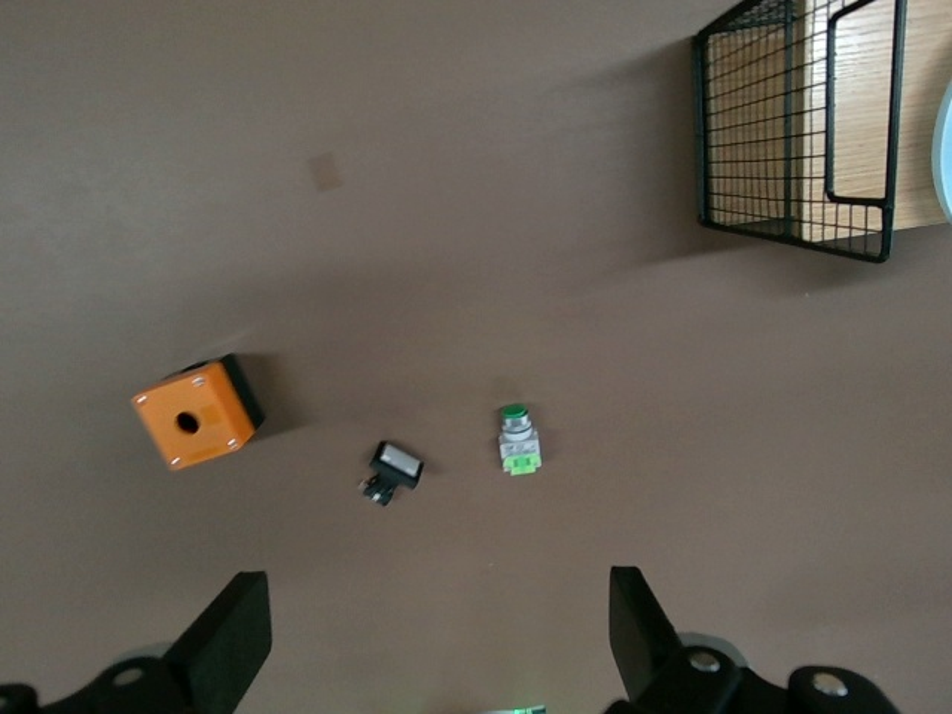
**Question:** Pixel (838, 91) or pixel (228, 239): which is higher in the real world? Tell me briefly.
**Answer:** Pixel (838, 91) is higher.

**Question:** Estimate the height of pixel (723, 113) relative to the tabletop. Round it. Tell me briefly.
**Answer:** Its height is 0.02 m.

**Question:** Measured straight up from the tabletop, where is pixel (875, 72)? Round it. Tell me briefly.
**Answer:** It's 0.16 m up.

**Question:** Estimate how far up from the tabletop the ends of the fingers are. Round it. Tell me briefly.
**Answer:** I'd estimate 0.40 m.

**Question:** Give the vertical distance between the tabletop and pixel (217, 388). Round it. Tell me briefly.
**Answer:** It's 0.06 m up.

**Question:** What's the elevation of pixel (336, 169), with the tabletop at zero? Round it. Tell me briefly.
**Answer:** It's 0.00 m up.

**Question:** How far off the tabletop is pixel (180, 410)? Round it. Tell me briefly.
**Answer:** Its height is 0.07 m.

